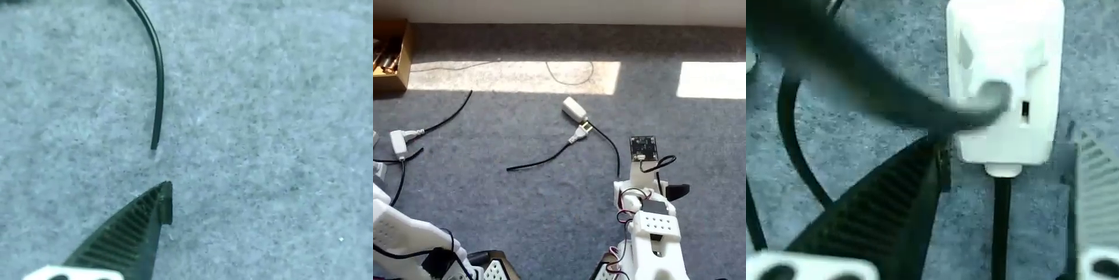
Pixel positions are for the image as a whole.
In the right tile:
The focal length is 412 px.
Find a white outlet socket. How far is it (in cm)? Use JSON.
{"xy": [1004, 58], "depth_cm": 9.2}
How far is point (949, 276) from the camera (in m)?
0.160
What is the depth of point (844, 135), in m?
0.143
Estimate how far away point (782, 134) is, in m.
0.115
